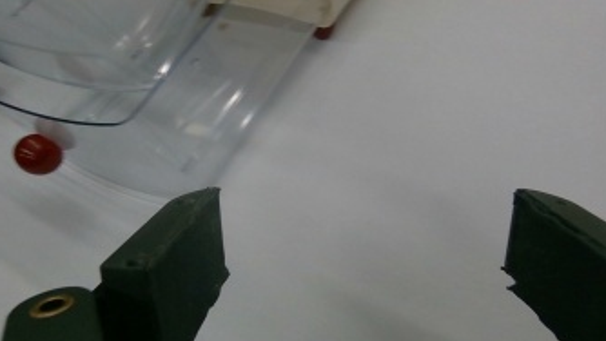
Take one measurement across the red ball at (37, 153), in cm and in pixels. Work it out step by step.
True span ≈ 1.5 cm
Opposite edges: (29, 171), (45, 138)
Span in pixels = sqrt((45 - 29)^2 + (171 - 138)^2) = 37 px
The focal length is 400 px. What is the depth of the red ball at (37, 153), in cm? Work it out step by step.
Depth = focal length * true span / span in pixels = 400 * 1.5 / 37 = 16.2 cm
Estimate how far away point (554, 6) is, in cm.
25.4
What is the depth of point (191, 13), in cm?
28.0
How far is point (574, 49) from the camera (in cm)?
22.7
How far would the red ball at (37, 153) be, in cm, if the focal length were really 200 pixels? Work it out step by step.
Depth = focal length * true span / span in pixels = 200 * 1.5 / 37 = 8.1 cm
